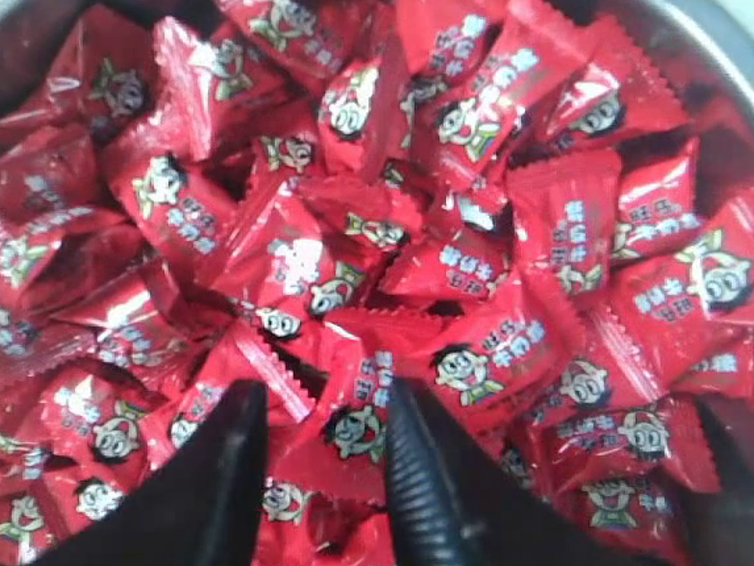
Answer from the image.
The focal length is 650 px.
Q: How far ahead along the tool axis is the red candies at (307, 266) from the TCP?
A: 3.4 centimeters ahead.
